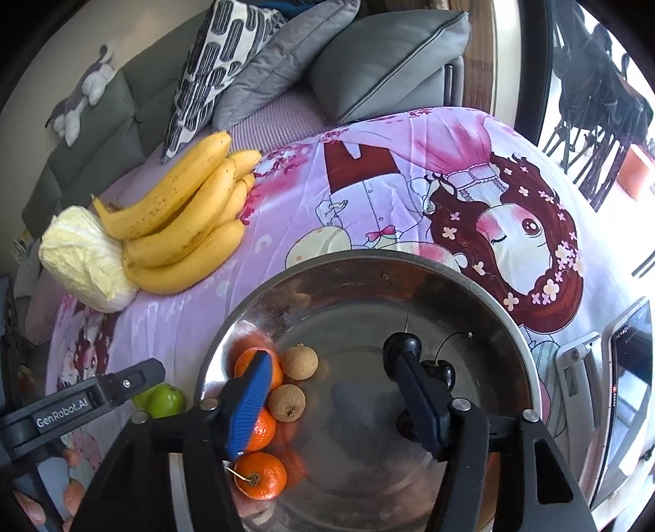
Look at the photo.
Which one is deeper in the image, pixel <511, 149> or pixel <388, 343>?
It would be pixel <511, 149>.
how much behind pixel <416, 386> is pixel <238, 370>
Depth difference is 78 mm.
Which has more distance from the camera: pixel <237, 242> or pixel <430, 114>?
Pixel <430, 114> sits farther back.
Length of the straight line joining pixel <238, 370> and pixel <511, 149>?
Around 377 mm, point to point.
Estimate the camera's range to pixel <539, 366>.
Maybe 131 mm.
